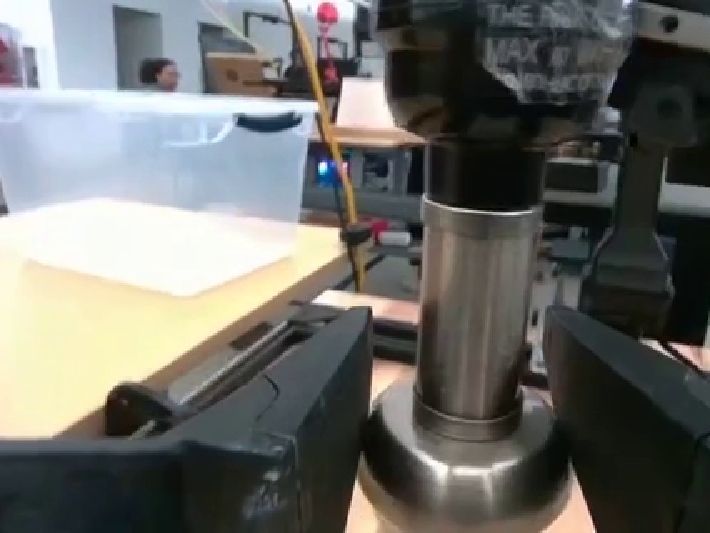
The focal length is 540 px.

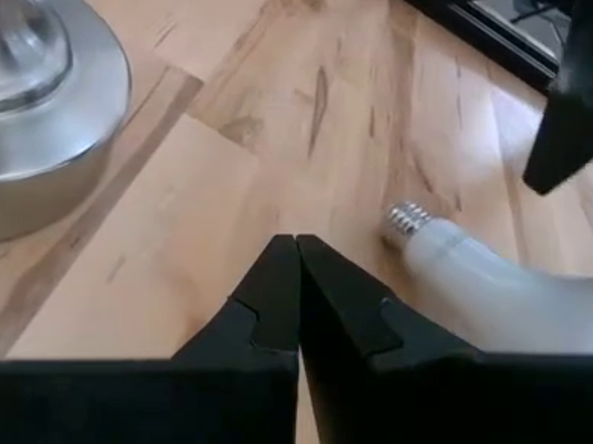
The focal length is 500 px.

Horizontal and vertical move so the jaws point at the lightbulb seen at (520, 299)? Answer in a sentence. That's 101 millimetres right and 62 millimetres down.
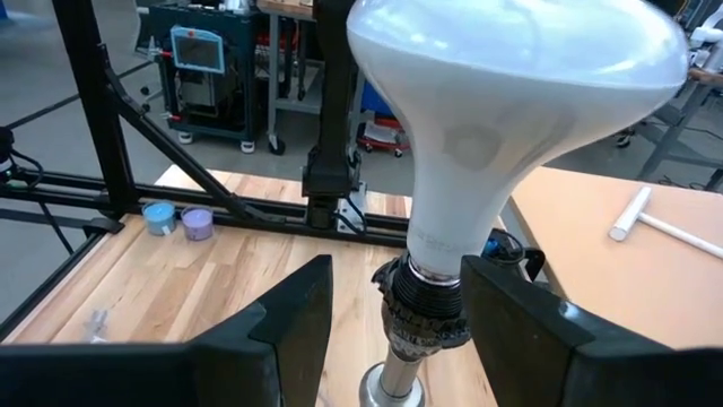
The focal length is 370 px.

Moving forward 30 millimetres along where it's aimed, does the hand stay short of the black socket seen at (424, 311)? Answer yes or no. Yes
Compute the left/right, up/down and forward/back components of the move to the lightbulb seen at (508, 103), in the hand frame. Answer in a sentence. It needs 35 millimetres right, 46 millimetres up and 21 millimetres forward.
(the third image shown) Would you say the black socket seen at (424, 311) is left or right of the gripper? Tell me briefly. Right.
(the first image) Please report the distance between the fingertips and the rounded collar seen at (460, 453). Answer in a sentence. It measures 29 millimetres.
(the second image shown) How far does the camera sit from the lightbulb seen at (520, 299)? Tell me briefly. 202 millimetres.
